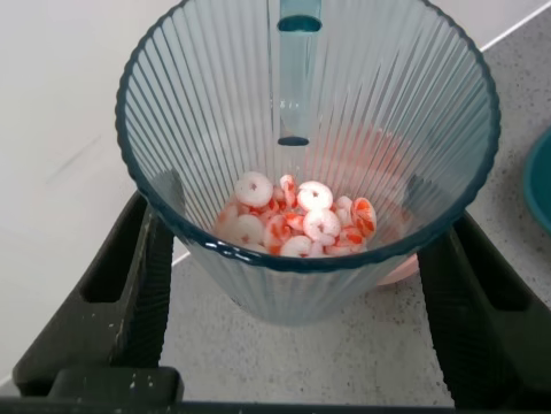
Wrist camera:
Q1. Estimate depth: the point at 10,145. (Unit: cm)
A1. around 37.8 centimeters

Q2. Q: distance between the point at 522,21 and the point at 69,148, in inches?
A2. around 20.8 inches

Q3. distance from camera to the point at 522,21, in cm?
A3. around 42.8 centimeters

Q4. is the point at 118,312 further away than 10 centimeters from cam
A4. no

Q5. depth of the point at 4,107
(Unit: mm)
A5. around 348 millimeters

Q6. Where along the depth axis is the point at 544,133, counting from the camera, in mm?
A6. around 270 millimeters

